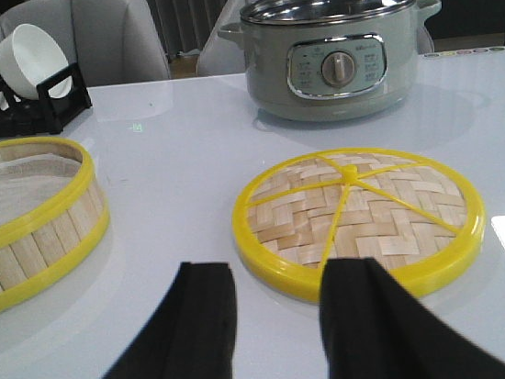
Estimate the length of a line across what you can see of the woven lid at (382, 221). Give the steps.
Real size ≈ 20.6 cm
Endpoints: (234, 229), (483, 216)
Size in the image = sqrt((483 - 234)^2 + (229 - 216)^2) = 249 px
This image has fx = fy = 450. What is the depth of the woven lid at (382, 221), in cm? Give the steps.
Distance = focal length * real size / size in the image = 450 * 20.6 / 249 = 37.2 cm
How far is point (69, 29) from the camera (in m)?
1.039
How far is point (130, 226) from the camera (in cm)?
45.6
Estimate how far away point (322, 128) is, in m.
0.611
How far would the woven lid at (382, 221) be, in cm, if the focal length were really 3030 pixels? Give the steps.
Distance = focal length * real size / size in the image = 3030 * 20.6 / 249 = 250.7 cm
